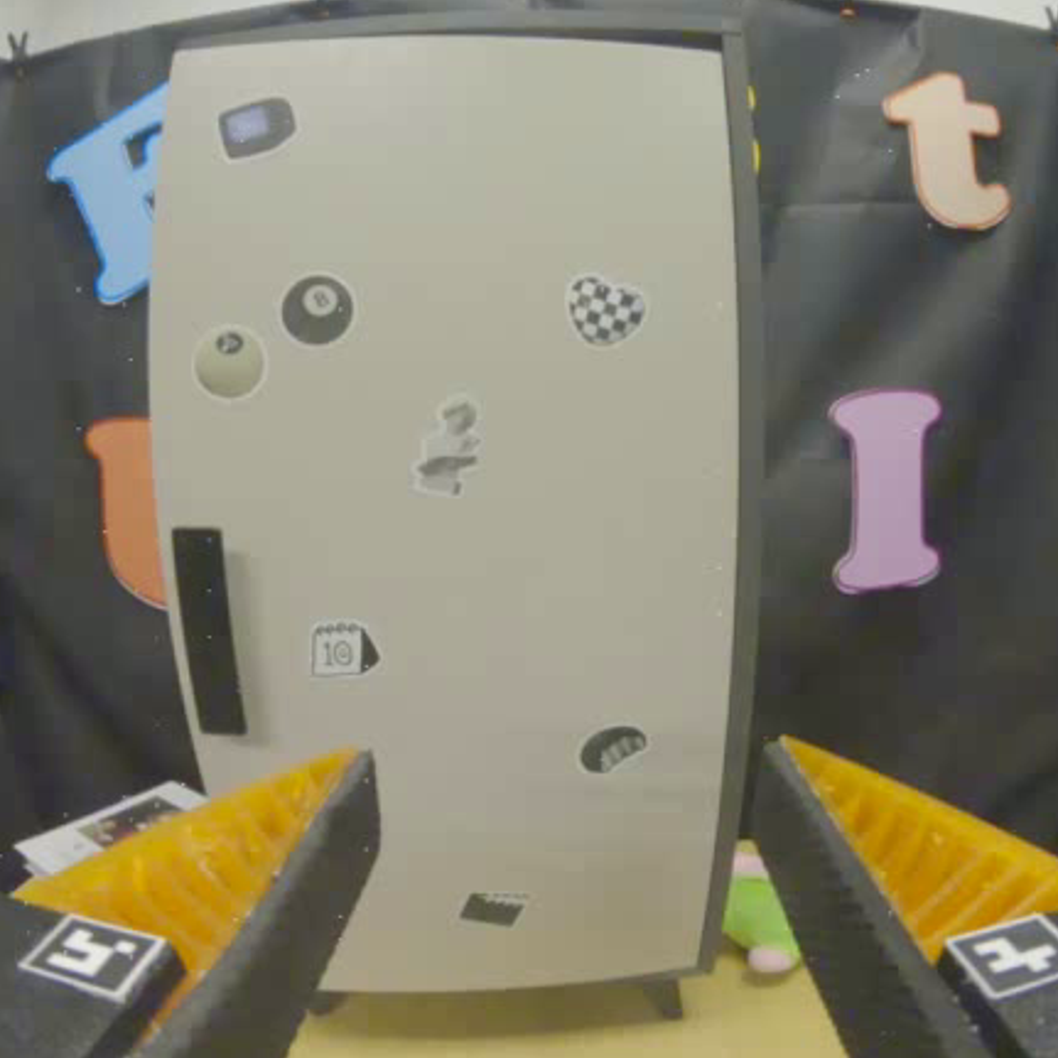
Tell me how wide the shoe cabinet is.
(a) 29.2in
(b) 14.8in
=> b
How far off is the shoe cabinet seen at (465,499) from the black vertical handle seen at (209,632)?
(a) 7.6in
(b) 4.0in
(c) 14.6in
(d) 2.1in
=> a
